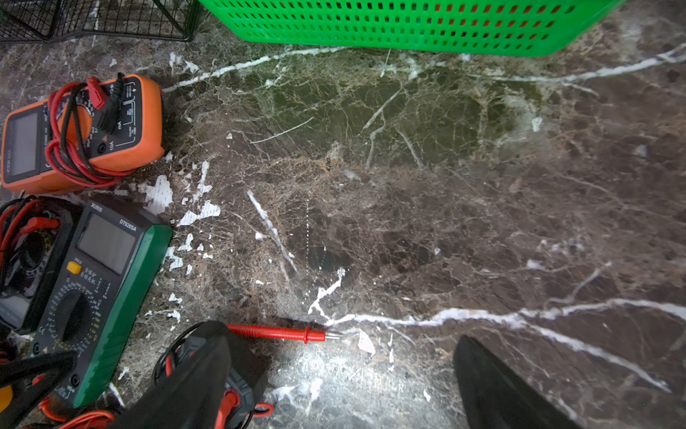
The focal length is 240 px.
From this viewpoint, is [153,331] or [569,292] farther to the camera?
[153,331]

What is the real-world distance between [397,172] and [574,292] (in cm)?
14.8

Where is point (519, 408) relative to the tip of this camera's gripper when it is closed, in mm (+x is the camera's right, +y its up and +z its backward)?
(46, 4, 33)

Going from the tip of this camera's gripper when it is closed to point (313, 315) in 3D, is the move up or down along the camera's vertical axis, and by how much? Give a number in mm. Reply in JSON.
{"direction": "down", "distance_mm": 28}

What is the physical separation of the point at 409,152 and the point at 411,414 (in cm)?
19.1

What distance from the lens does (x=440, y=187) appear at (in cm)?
19.5

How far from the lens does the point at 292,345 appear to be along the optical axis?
0.671ft

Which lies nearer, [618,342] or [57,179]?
[618,342]

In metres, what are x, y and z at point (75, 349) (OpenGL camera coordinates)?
(-0.238, -0.113, -0.216)

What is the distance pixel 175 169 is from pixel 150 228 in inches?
2.49

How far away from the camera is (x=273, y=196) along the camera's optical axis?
0.734 feet

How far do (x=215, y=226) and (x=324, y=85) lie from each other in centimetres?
16.3

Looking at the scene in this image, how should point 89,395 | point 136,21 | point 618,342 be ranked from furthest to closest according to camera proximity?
point 136,21 > point 89,395 > point 618,342

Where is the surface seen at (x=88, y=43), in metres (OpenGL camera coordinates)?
(-0.311, 0.198, -0.297)

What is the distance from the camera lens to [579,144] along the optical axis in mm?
179

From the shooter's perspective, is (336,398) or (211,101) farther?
(211,101)

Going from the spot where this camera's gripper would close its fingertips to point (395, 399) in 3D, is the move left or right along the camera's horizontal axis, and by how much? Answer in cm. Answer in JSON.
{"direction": "right", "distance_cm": 4.2}

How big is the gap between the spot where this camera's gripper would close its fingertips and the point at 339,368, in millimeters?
119

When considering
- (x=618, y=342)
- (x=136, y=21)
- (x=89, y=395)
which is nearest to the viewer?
(x=618, y=342)

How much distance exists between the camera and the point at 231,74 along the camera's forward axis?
24.9 centimetres

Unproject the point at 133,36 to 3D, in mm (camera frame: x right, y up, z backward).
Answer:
(-242, 195, -281)

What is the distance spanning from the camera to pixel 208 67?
0.839 feet

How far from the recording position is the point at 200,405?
79 millimetres

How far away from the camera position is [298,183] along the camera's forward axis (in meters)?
0.220

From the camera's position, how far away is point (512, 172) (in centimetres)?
18.6

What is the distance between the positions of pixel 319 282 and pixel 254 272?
0.062 meters

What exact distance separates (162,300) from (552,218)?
344mm
